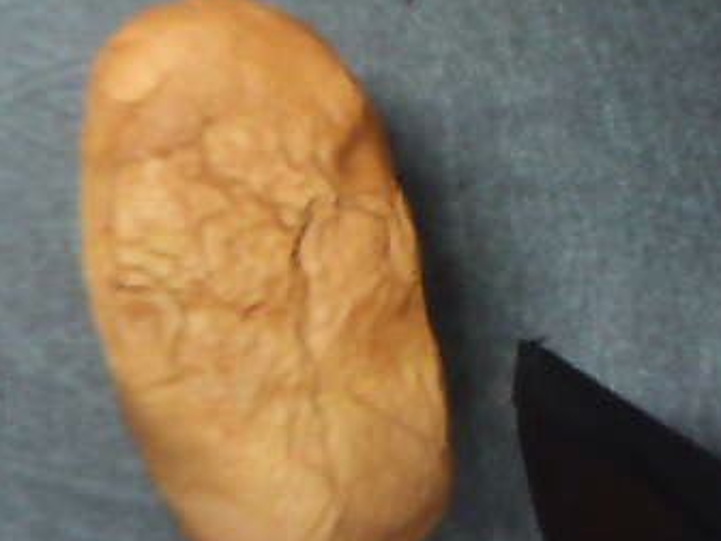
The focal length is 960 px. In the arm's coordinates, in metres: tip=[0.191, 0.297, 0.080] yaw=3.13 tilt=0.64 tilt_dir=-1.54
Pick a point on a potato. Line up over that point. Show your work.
Potato: at (262, 299)
Spot straight below the gripper: (262, 382)
Gap right in the image ~ 0.000 m
Gap up in the image ~ 0.011 m
Image right, in the arm's axes = (cos(yaw), sin(yaw)) = (cos(3.13), sin(3.13)) = (-1.000, 0.012)
Image up, in the arm's axes = (-sin(yaw), cos(yaw)) = (-0.012, -1.000)
Move = gap right * image right + gap up * image up = 0.000 * (-1.000, 0.012) + 0.011 * (-0.012, -1.000) = (0.000, -0.011) m
Target = tip + move = (0.191, 0.297) + (0.000, -0.011) = (0.191, 0.286) m
Length of the move = sqrt(0.000**2 + (-0.011)**2) = 0.011 m
Lined up before the move (within 0.02 m)? 0.011 < 0.02, so yes
